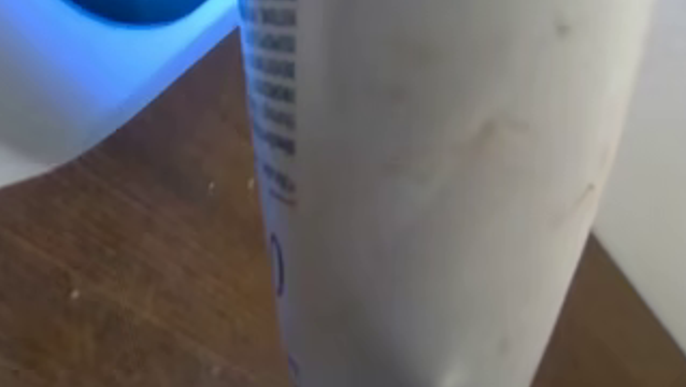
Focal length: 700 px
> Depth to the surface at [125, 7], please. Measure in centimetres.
11.8 cm.
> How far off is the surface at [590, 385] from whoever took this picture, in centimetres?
36.2 cm.
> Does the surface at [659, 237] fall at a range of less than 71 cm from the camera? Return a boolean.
True
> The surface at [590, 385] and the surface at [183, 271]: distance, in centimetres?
25.2 cm.
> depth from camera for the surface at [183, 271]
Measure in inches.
7.9 in.
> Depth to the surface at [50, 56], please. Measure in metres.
0.121 m.
